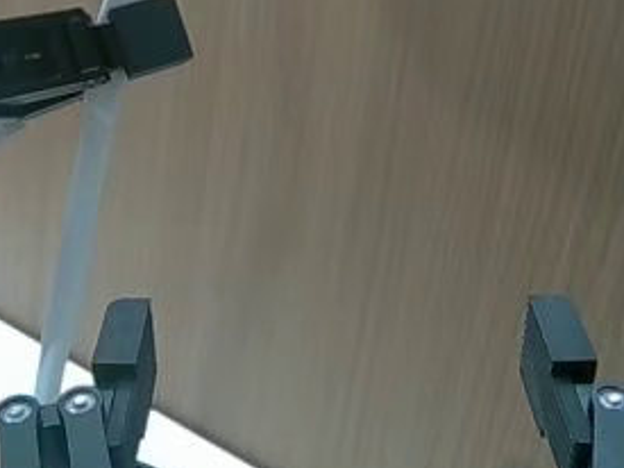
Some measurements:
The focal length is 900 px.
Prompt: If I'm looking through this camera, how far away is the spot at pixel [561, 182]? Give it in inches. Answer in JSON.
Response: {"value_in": 15.2}

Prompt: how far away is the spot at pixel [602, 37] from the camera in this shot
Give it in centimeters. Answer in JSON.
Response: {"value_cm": 36.4}

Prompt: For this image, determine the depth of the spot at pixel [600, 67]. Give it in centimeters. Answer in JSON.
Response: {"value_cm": 36.7}

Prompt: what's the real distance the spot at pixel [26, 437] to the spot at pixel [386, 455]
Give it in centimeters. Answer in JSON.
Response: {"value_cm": 33.6}

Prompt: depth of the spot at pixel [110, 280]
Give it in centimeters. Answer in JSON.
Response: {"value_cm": 55.9}

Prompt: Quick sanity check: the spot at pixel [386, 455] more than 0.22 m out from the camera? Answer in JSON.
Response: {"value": true}

